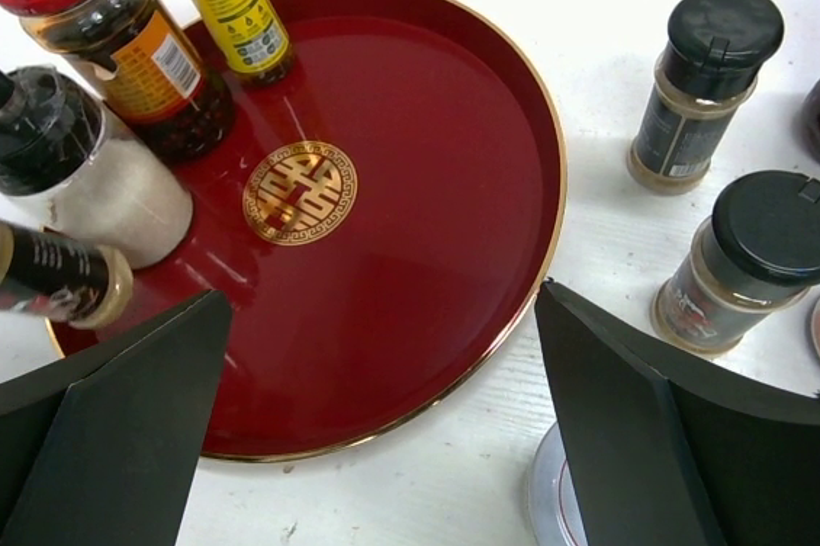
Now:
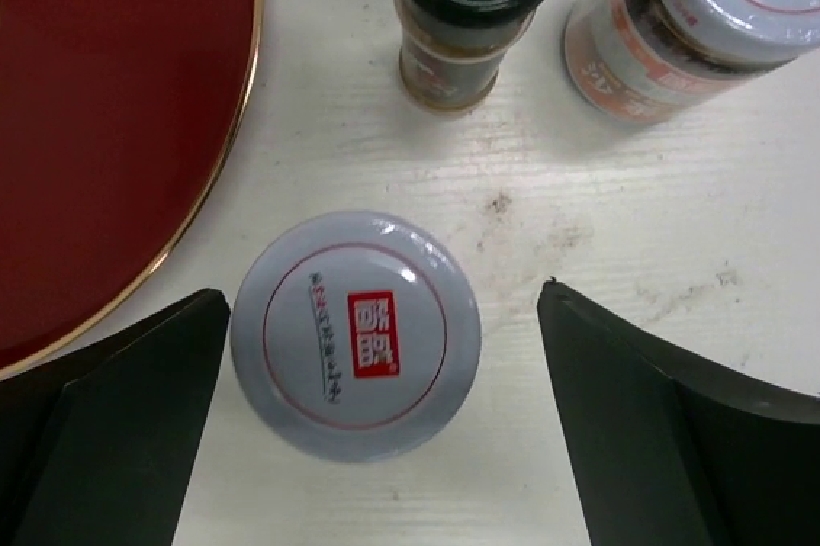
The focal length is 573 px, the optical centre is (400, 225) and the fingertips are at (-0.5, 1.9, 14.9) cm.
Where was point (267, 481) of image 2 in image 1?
out of view
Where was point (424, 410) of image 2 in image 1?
out of view
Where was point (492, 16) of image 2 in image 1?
[790, 278]
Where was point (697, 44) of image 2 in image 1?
out of view
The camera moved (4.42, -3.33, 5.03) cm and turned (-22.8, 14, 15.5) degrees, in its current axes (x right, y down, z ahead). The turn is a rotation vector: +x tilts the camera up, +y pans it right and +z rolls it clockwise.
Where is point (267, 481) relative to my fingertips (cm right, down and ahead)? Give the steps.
In image 1: out of view, so can't triangulate
Depth by eye ≈ 23.0 cm
Right of the camera = (x - centre x) * depth / focal length = (267 - 400) * 23.0 / 573 = -5.3 cm
Down from the camera = (y - centre y) * depth / focal length = (481 - 225) * 23.0 / 573 = 10.3 cm
From the fingertips = (right, down, depth) - fingertips = (-5.3, 10.3, 23.0) - (-0.5, 1.9, 14.9) = (-4.8, 8.4, 8.1) cm
Would the fingertips close on that exact spot? no
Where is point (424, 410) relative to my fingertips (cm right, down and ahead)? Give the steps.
In image 1: out of view, so can't triangulate
Depth by eye ≈ 13.7 cm
Right of the camera = (x - centre x) * depth / focal length = (424 - 400) * 13.7 / 573 = 0.6 cm
Down from the camera = (y - centre y) * depth / focal length = (410 - 225) * 13.7 / 573 = 4.4 cm
From the fingertips = (right, down, depth) - fingertips = (0.6, 4.4, 13.7) - (-0.5, 1.9, 14.9) = (1.1, 2.5, -1.2) cm
Would the fingertips close on that exact spot? maybe
